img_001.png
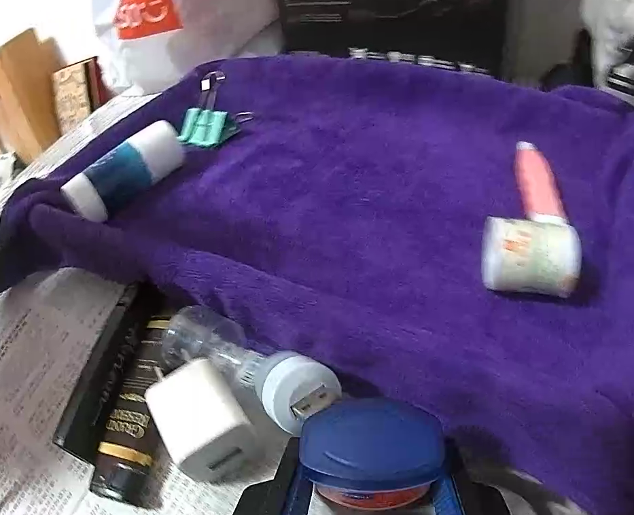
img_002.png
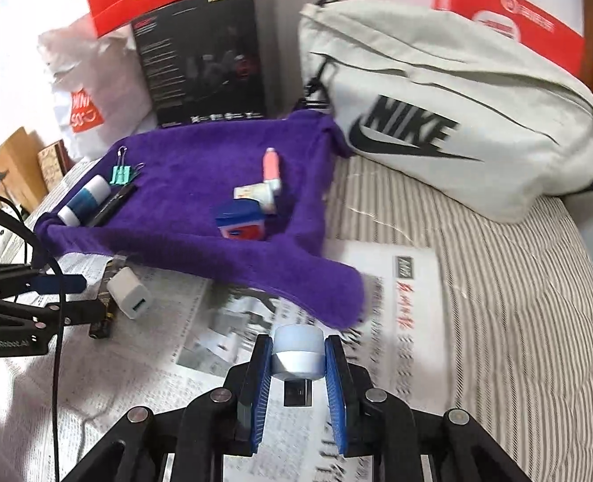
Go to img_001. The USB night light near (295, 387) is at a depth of 4.8 inches.
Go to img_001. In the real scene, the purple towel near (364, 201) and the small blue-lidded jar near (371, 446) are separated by 5.5 inches, point to point.
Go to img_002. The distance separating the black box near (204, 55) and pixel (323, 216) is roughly 12.8 inches.
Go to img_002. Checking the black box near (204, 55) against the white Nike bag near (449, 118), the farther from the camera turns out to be the black box.
